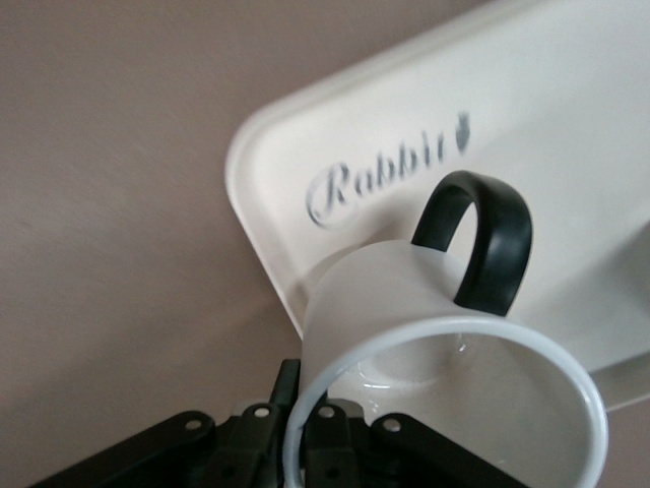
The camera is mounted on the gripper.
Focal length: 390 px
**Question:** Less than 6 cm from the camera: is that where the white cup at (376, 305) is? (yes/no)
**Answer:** No

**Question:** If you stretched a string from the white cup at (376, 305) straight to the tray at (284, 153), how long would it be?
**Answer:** 9.3 cm

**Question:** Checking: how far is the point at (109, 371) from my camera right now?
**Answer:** 22.1 cm

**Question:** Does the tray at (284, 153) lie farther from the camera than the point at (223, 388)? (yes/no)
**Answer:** No

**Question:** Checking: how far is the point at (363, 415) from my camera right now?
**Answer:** 12.8 cm

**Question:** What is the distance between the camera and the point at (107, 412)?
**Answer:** 23.0 cm

